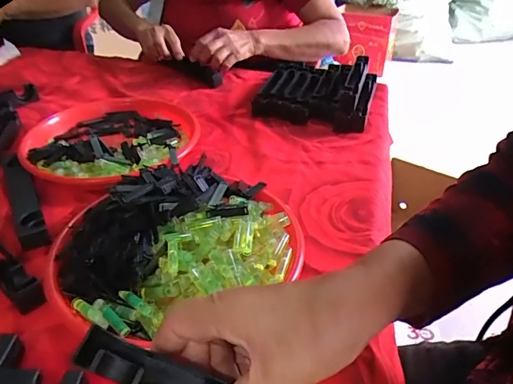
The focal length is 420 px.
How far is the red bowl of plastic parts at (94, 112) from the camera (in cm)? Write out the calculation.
Opposite edges: (26, 169), (190, 112)
Actual span ~ 26.3 cm
Span in pixels = sqrt((190 - 26)**2 + (169 - 112)**2) = 174 px
Depth = focal length * actual span / span in pixels = 420 * 26.3 / 174 = 63.5 cm
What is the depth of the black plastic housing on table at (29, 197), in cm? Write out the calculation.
Opposite edges: (10, 155), (37, 247)
Actual span ~ 12.0 cm
Span in pixels = sqrt((37 - 10)**2 + (247 - 155)**2) = 96 px
Depth = focal length * actual span / span in pixels = 420 * 12.0 / 96 = 52.5 cm
